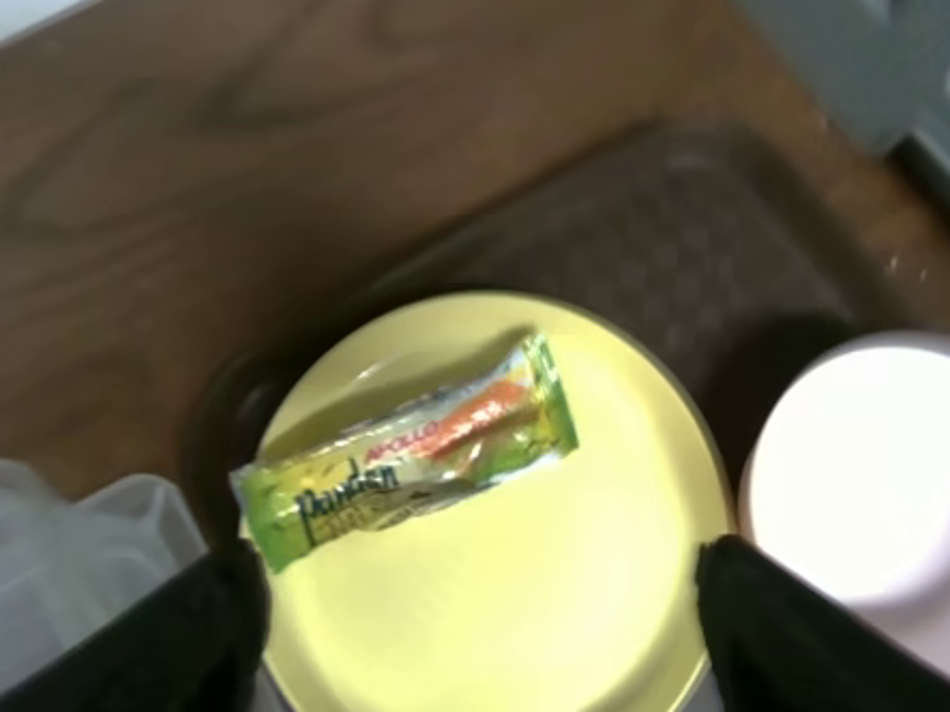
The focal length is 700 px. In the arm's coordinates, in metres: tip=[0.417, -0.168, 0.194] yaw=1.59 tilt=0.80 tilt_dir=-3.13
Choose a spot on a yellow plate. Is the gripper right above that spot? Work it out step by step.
Yellow plate: pixel (511, 603)
Spot straight below the gripper: (470, 573)
Offset right in the picture: about 0.016 m
Offset up in the picture: about -0.010 m
Picture right, in the arm's axes = (cos(yaw), sin(yaw)) = (cos(1.59), sin(1.59)) = (-0.019, 1.000)
Picture up, in the arm's axes = (-sin(yaw), cos(yaw)) = (-1.000, -0.019)
Move = offset right * picture right + offset up * picture up = 0.016 * (-0.019, 1.000) + (-0.010) * (-1.000, -0.019) = (0.010, 0.016) m
Target = tip + move = (0.417, -0.168) + (0.010, 0.016) = (0.427, -0.152) m
Distance to move = sqrt(0.010^2 + 0.016^2) = 0.019 m
Lined up (within 0.02 m)? 0.019 < 0.02, so yes
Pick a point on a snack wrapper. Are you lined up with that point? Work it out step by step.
Snack wrapper: pixel (412, 462)
Spot straight below the gripper: (470, 573)
Offset right in the picture: about -0.023 m
Offset up in the picture: about 0.042 m
Picture right, in the arm's axes = (cos(yaw), sin(yaw)) = (cos(1.59), sin(1.59)) = (-0.019, 1.000)
Picture up, in the arm's axes = (-sin(yaw), cos(yaw)) = (-1.000, -0.019)
Move = offset right * picture right + offset up * picture up = -0.023 * (-0.019, 1.000) + 0.042 * (-1.000, -0.019) = (-0.042, -0.024) m
Target = tip + move = (0.417, -0.168) + (-0.042, -0.024) = (0.375, -0.192) m
Distance to move = sqrt((-0.042)^2 + (-0.024)^2) = 0.048 m
Lined up (within 0.02 m)? 0.048 >= 0.02, so no
